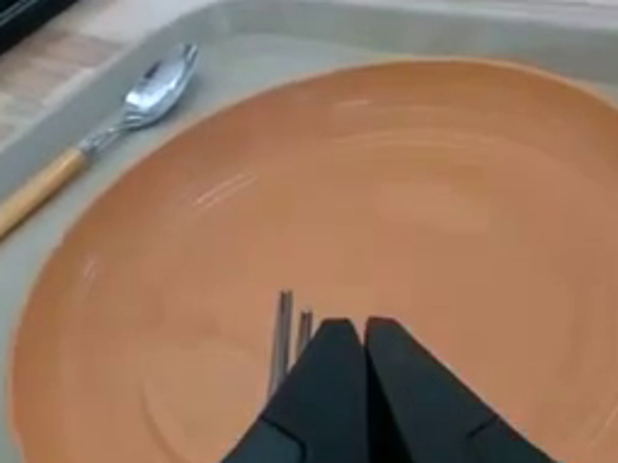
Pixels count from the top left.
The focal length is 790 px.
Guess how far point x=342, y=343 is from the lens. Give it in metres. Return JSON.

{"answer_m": 0.096}

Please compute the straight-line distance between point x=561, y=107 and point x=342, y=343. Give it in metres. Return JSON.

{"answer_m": 0.252}

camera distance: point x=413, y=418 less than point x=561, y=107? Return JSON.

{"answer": true}

